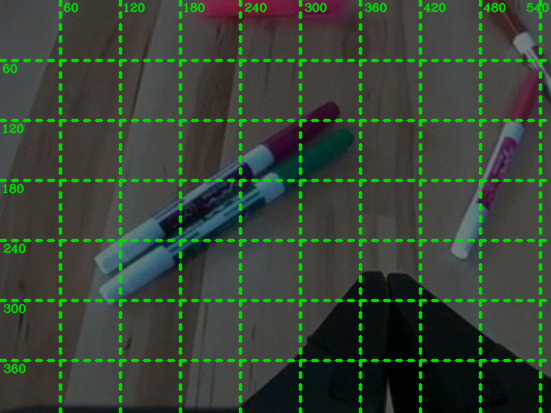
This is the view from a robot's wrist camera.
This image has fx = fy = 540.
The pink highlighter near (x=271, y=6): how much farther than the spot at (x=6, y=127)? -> 45 millimeters more distance.
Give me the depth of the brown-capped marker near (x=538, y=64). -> 313 millimeters, roughly.
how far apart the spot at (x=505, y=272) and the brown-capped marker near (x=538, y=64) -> I get 142 millimeters.
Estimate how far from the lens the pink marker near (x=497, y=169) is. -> 273 millimeters or so.
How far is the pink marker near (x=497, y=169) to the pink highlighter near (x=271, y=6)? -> Roughly 153 millimeters.
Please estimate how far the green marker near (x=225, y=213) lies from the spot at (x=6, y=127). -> I'd say 106 millimeters.
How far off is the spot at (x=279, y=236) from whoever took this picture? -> Close to 249 millimeters.
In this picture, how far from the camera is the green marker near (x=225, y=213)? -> 242 millimeters or so.
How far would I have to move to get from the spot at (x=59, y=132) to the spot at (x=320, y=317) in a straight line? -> About 146 millimeters.
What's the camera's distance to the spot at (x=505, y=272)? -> The camera is 256 millimeters from the spot at (x=505, y=272).
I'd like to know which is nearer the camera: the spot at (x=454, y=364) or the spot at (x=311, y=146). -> The nearer one is the spot at (x=454, y=364).
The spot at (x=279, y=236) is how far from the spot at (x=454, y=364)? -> I get 184 millimeters.
